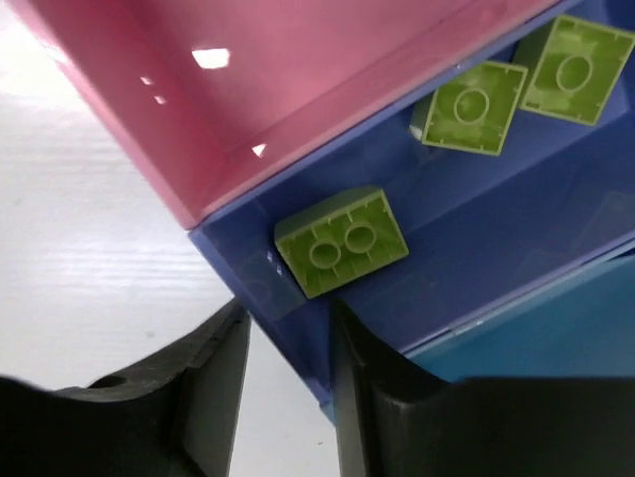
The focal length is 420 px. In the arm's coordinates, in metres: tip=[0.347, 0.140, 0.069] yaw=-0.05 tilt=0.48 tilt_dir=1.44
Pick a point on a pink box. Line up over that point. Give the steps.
Pink box: at (305, 64)
Where the gripper would land: (287, 306)
Offset right in the picture ≈ 0.008 m
Offset up in the picture ≈ 0.080 m
Picture right, in the arm's axes = (cos(yaw), sin(yaw)) = (cos(-0.05), sin(-0.05)) = (0.999, -0.050)
Picture up, in the arm's axes = (-sin(yaw), cos(yaw)) = (0.050, 0.999)
Move = offset right · picture right + offset up · picture up = 0.008 · (0.999, -0.050) + 0.080 · (0.050, 0.999) = (0.012, 0.080) m
Goal = tip + move = (0.347, 0.140) + (0.012, 0.080) = (0.359, 0.220) m
Distance to move = √(0.012² + 0.080²) = 0.081 m
Lined up already (within 0.02 m)? 0.081 ≥ 0.02, so no
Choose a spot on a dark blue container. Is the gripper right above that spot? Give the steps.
Dark blue container: at (465, 224)
Where the gripper would land: (287, 306)
Offset right in the picture ≈ 0.075 m
Offset up in the picture ≈ 0.019 m
Picture right, in the arm's axes = (cos(yaw), sin(yaw)) = (cos(-0.05), sin(-0.05)) = (0.999, -0.050)
Picture up, in the arm's axes = (-sin(yaw), cos(yaw)) = (0.050, 0.999)
Move = offset right · picture right + offset up · picture up = 0.075 · (0.999, -0.050) + 0.019 · (0.050, 0.999) = (0.076, 0.015) m
Goal = tip + move = (0.347, 0.140) + (0.076, 0.015) = (0.423, 0.155) m
Distance to move = √(0.076² + 0.015²) = 0.077 m
Lined up (within 0.02 m)? 0.077 ≥ 0.02, so no
